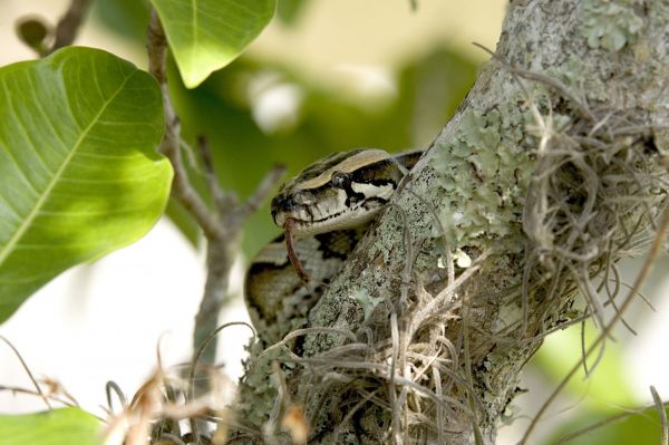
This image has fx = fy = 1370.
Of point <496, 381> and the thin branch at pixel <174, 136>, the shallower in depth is point <496, 381>.
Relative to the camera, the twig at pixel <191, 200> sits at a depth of 85.6 centimeters.
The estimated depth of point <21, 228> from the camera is 68.1 centimeters.
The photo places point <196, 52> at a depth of 65.5 centimeters.
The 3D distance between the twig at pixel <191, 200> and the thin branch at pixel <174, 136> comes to 6.3 centimeters.
